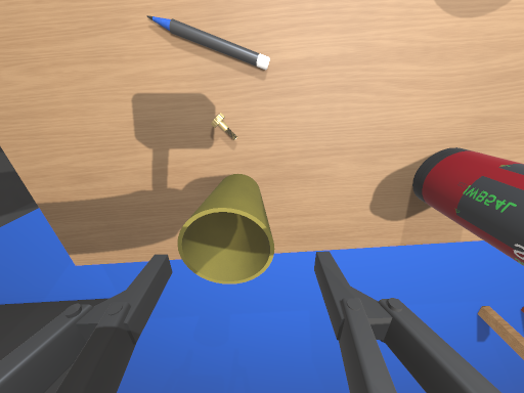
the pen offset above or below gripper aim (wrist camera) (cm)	up 11.7
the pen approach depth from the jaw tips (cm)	11.7
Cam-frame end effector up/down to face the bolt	up
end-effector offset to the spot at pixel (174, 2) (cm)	left 5.6, up 14.4, forward 12.6
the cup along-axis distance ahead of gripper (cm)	8.5
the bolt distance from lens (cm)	18.8
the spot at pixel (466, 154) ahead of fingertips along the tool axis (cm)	10.4
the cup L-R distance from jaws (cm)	left 2.2
